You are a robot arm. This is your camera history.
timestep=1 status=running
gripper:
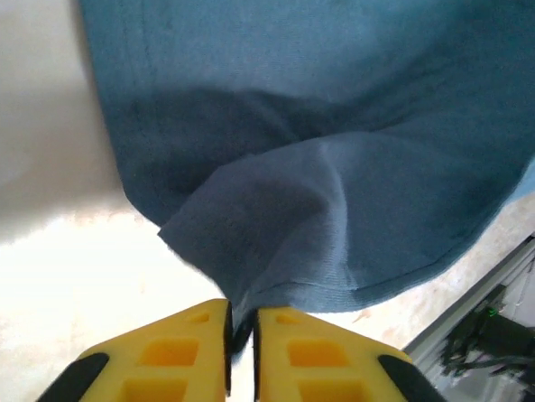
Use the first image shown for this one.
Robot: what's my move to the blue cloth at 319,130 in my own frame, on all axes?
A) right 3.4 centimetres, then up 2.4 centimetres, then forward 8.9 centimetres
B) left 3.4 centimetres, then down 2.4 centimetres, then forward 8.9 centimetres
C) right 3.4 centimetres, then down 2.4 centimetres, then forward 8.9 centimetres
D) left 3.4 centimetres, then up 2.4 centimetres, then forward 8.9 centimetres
A
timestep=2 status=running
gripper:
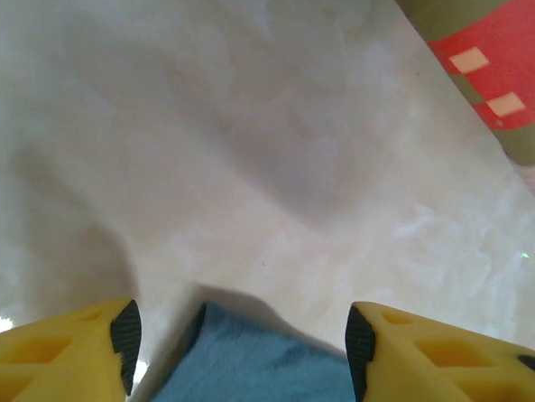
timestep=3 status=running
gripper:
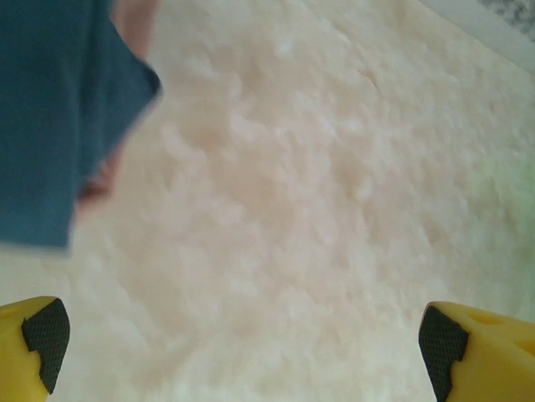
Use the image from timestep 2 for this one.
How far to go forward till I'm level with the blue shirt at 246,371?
0.7 centimetres.
